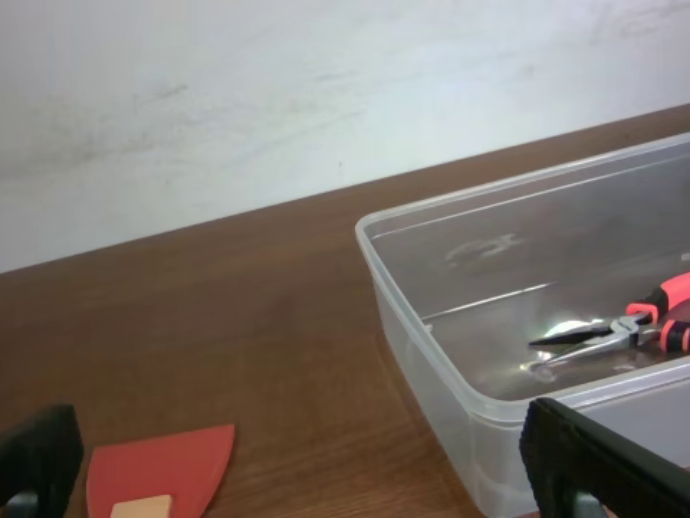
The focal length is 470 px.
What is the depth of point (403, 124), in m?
0.612
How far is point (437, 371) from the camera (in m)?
0.204
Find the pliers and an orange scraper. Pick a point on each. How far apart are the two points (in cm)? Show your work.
Pliers: pixel (634, 330), depth ≈ 30.8 cm
Orange scraper: pixel (170, 466), depth ≈ 29.0 cm
Offset across the image ≈ 31.4 cm
Depth offset = 30.8 - 29.0 = 1.8 cm
Straight-line distance = sqrt(offset across the image^2 + depth offset^2) = sqrt(31.4^2 + 1.8^2) = 31.5 cm
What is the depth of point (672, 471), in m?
0.064
